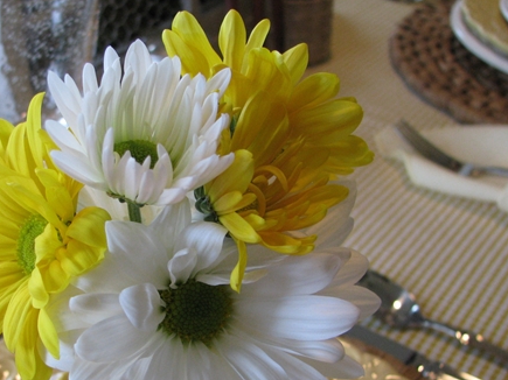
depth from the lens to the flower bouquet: 0.289 meters.
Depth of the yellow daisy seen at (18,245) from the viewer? 0.305 meters.
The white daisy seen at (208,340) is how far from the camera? 0.304 meters.
